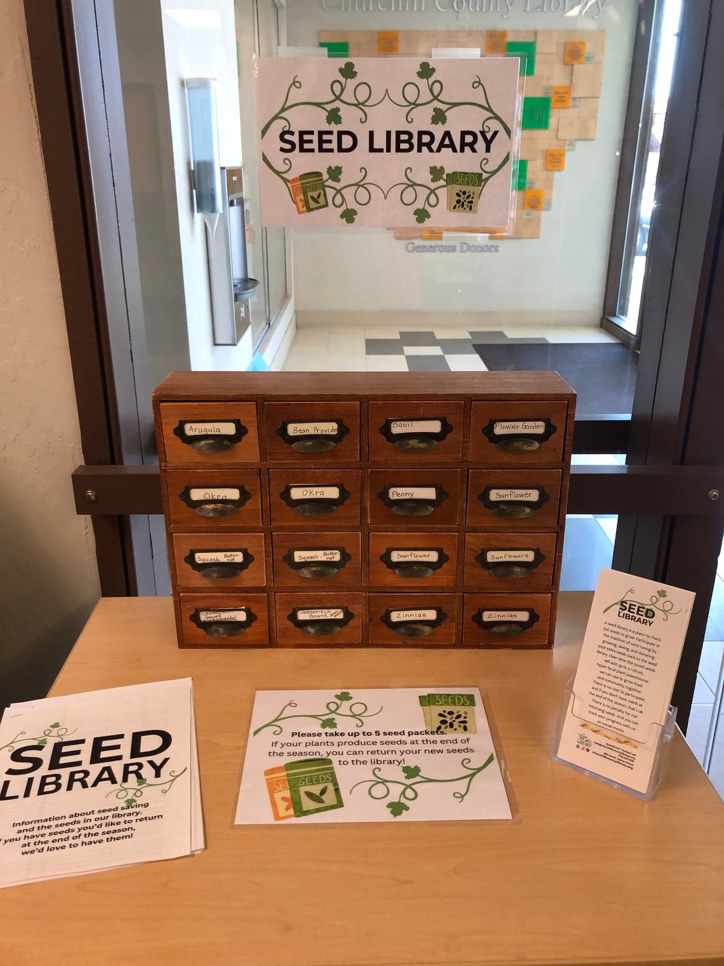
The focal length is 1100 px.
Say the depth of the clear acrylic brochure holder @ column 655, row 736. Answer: 40.9in from the camera.
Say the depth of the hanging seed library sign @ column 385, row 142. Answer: 50.4in from the camera.
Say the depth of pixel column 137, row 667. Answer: 48.0in from the camera.
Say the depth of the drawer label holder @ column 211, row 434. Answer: 45.8in from the camera.
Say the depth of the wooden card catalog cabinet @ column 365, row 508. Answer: 47.0in from the camera.
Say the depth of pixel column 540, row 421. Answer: 45.6in from the camera.
